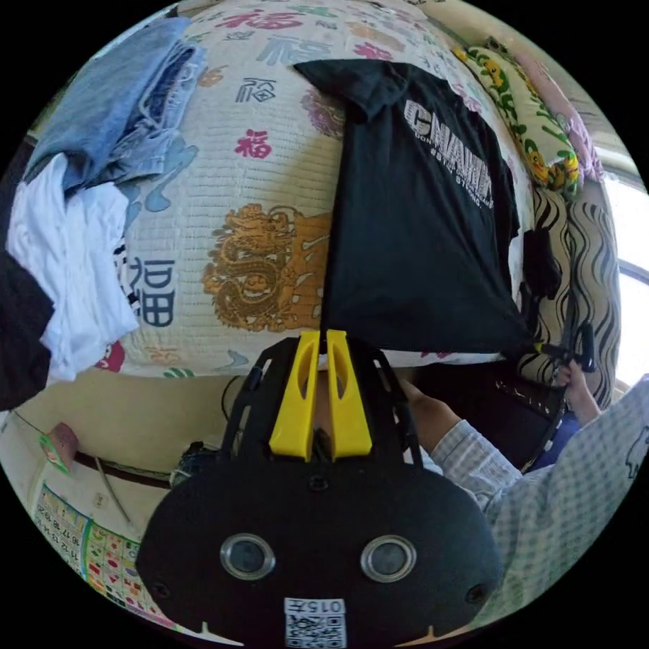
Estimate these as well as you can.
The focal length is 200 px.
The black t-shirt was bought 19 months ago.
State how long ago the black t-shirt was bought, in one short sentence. The black t-shirt was bought 19 months ago.
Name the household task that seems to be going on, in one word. Folding
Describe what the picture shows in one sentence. A fisheye view shows a gripper with yellow jaws at the edge of a bed with a patterned cover, where a black t-shirt is spread out near blue denim and white clothing.
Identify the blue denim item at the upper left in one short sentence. It is a pair of jeans.
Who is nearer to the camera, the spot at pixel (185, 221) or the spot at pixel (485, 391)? spot at pixel (185, 221)
